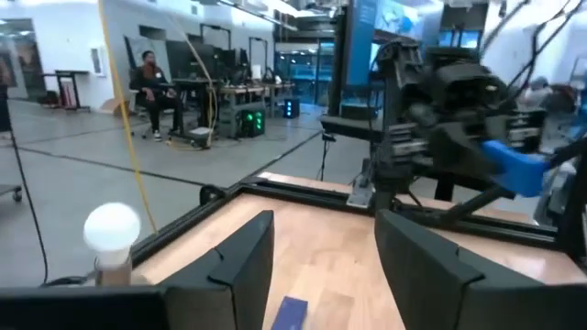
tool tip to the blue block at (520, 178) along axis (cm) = 15.3
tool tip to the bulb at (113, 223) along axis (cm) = 20.0
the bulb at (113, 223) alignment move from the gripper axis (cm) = 22.1 left, then 12.0 down
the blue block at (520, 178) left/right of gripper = right
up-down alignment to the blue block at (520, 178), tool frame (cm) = 4.5 down
